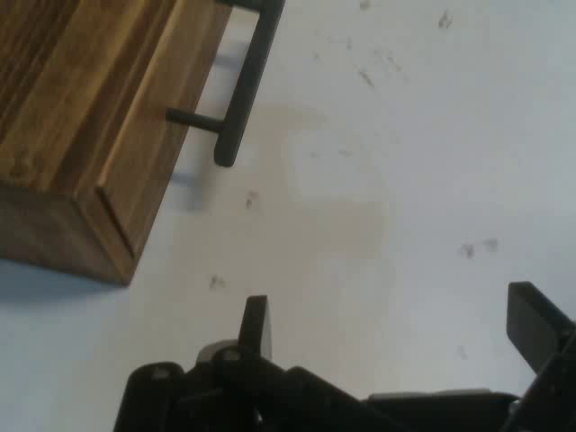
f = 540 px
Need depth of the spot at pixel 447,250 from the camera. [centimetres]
The camera is 43.1cm from the spot at pixel 447,250.
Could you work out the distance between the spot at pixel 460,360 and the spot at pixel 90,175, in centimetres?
approx 28.0cm
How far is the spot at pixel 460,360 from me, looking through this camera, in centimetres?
39.4cm from the camera.
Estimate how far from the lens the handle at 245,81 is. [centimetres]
Estimated at 40.4cm.
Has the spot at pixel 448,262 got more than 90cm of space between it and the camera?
no
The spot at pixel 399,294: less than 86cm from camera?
yes
